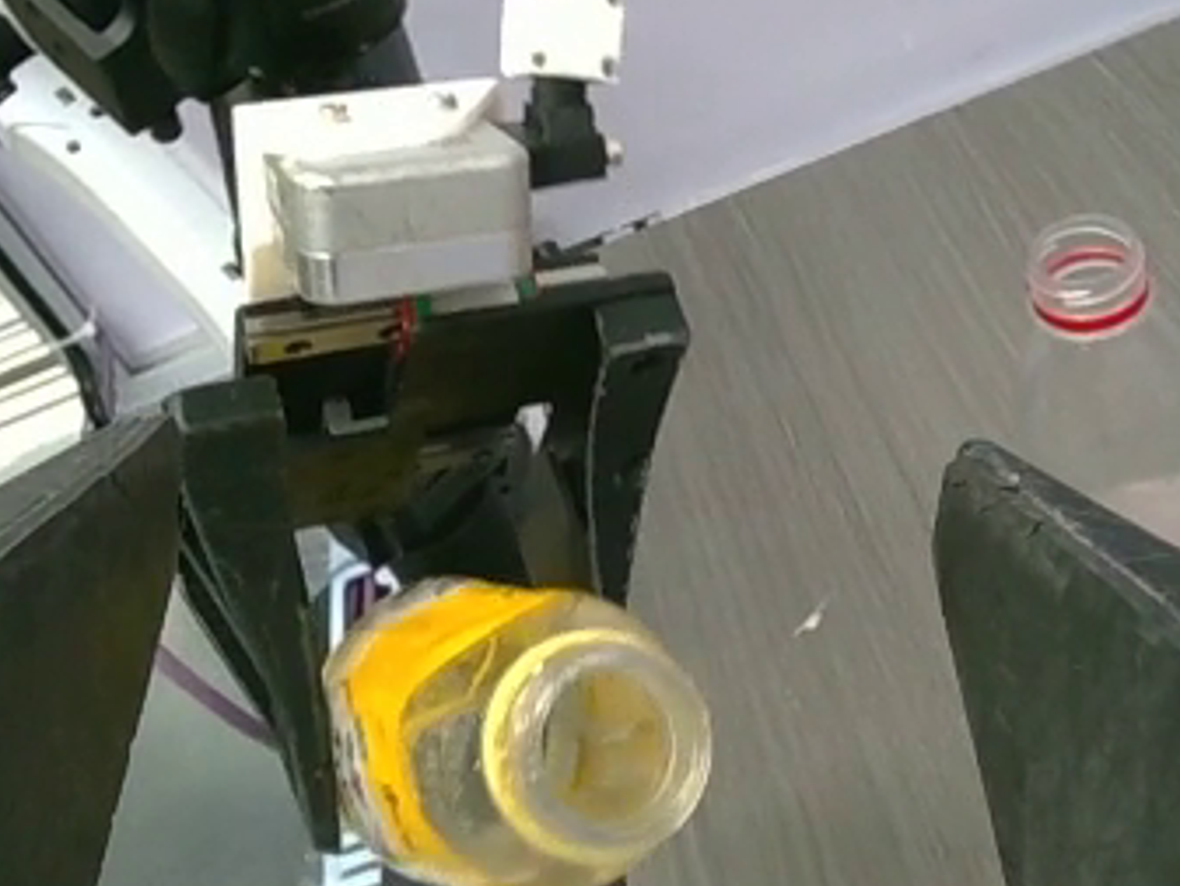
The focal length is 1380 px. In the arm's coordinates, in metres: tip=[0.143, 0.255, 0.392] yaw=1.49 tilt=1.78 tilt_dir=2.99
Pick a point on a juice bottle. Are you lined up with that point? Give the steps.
Juice bottle: at (519, 730)
Going straight down, the gripper lands at: (713, 779)
Error right in the picture ≈ -0.023 m
Error up in the picture ≈ 0.004 m
Picture right, in the arm's axes = (cos(yaw), sin(yaw)) = (cos(1.49), sin(1.49)) = (0.081, 0.997)
Picture up, in the arm's axes = (-sin(yaw), cos(yaw)) = (-0.997, 0.081)
Move = error right × picture right + error up × picture up = -0.023 × (0.081, 0.997) + 0.004 × (-0.997, 0.081) = (-0.006, -0.023) m
Goal = tip + move = (0.143, 0.255) + (-0.006, -0.023) = (0.137, 0.232) m
Length of the move = √((-0.006)² + (-0.023)²) = 0.024 m
Lined up (within 0.02 m)? 0.024 ≥ 0.02, so no
